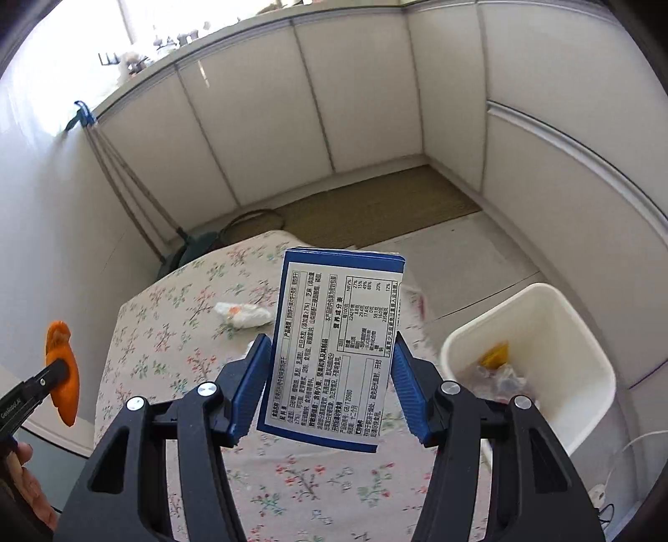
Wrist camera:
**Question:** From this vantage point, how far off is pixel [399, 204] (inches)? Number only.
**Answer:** 34.8

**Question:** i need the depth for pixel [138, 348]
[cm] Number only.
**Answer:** 37.0

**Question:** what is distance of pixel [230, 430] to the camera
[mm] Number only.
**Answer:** 60

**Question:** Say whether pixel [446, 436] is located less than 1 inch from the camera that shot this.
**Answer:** No.

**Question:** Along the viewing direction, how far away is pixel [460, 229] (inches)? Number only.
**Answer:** 29.1

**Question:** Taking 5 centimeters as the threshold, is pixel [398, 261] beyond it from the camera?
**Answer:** Yes.

